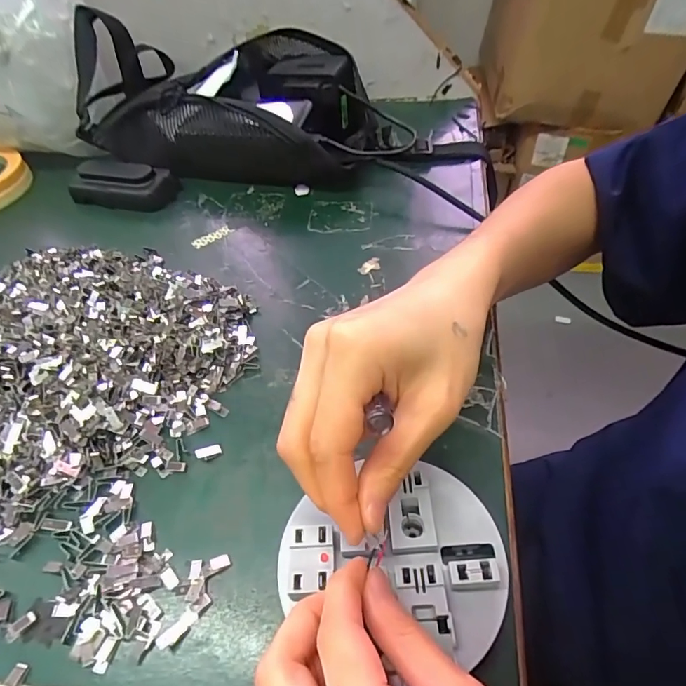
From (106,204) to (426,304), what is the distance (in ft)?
1.30

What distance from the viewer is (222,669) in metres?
0.20

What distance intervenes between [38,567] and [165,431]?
91 millimetres

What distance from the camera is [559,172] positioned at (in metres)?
0.32

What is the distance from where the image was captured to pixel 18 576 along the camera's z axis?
23.6 cm

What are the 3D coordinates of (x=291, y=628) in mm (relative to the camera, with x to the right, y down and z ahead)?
(-19, 107, 174)

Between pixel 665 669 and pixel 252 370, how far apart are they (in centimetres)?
27.8

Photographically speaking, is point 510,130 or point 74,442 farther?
point 510,130

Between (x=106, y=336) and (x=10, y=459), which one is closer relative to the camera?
(x=10, y=459)

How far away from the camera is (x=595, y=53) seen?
3.779ft

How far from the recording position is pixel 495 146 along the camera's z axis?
1456mm

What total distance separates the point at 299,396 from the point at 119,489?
0.482ft

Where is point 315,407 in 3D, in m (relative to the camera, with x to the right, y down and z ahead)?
(-0.011, 0.025, 0.182)

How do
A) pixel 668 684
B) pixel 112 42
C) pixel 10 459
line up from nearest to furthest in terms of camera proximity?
pixel 668 684 → pixel 10 459 → pixel 112 42

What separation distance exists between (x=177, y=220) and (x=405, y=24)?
0.32m

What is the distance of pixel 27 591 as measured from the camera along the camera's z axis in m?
0.23

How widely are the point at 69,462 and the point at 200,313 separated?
4.93 inches

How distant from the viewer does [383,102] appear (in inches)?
21.74

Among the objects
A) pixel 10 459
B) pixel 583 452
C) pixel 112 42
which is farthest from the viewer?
pixel 112 42

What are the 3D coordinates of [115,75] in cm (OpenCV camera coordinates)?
(-24.1, -28.3, 50.2)

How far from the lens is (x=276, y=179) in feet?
1.48

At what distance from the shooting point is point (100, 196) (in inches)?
18.19

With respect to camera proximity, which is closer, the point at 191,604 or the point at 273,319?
the point at 191,604
